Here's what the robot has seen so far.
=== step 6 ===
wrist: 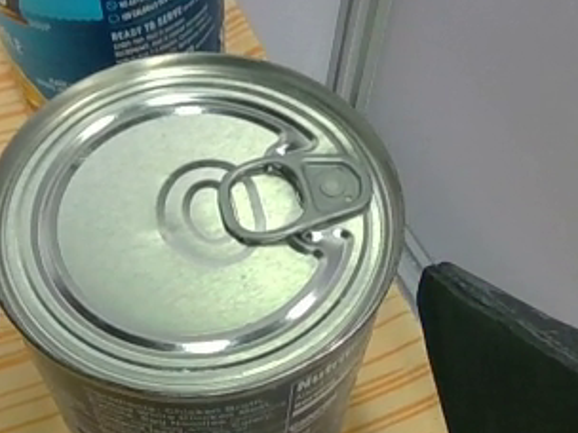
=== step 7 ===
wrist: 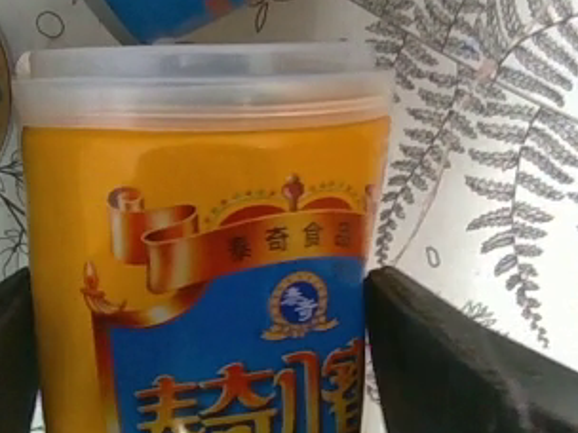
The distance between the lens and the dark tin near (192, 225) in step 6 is 15 centimeters.
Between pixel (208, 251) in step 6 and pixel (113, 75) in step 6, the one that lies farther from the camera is pixel (113, 75) in step 6.
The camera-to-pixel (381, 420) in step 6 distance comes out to 24 centimeters.
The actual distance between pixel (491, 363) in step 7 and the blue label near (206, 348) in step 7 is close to 4 centimeters.
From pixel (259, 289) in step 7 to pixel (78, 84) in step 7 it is 4 centimeters.
